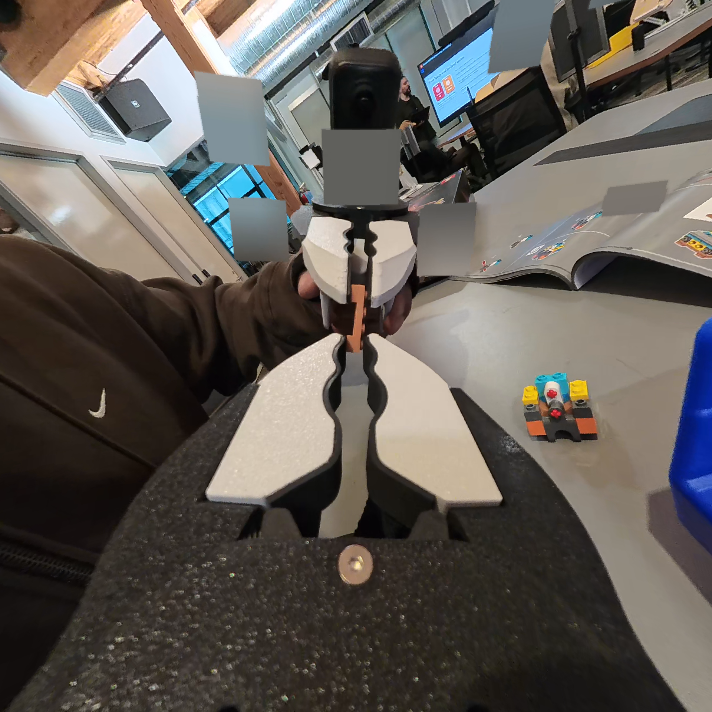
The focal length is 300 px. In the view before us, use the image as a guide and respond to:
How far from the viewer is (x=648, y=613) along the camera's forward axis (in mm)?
109

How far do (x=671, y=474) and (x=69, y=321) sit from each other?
0.381 m

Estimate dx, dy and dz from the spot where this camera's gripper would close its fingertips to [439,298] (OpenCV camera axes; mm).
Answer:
(113, -69, 257)

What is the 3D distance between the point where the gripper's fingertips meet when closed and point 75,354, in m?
0.245

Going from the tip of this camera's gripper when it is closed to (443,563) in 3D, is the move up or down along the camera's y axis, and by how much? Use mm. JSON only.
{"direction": "down", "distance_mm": 43}

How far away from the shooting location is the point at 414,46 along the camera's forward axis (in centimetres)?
475.1

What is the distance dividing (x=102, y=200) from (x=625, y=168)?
11.692ft

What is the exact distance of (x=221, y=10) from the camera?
3448mm

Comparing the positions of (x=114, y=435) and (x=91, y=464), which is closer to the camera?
(x=91, y=464)

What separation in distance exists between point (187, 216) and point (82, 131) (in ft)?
3.546

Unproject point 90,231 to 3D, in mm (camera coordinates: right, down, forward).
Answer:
(-2084, -974, 2346)

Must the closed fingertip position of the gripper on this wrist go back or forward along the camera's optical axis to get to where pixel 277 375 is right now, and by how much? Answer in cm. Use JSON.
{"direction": "back", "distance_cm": 4.5}

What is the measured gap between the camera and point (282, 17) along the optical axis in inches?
136.65

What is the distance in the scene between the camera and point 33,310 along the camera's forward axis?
23.4 centimetres

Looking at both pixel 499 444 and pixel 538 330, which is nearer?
pixel 499 444

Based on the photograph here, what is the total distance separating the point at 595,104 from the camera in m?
2.138

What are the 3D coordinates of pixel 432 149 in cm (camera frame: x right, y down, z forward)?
(90.3, -243.3, 352.2)

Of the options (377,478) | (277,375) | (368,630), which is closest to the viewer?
(368,630)

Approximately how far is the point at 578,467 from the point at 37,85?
4018mm

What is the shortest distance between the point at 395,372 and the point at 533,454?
0.128 metres

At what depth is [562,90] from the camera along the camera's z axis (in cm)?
167.9

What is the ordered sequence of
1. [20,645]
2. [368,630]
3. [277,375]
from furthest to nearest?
[20,645], [277,375], [368,630]

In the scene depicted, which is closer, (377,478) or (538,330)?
(377,478)

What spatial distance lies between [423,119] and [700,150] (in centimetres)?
427.6

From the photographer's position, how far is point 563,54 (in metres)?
1.520

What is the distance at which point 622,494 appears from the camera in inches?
5.50

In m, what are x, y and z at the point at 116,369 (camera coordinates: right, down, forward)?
(-0.211, 0.012, 0.264)
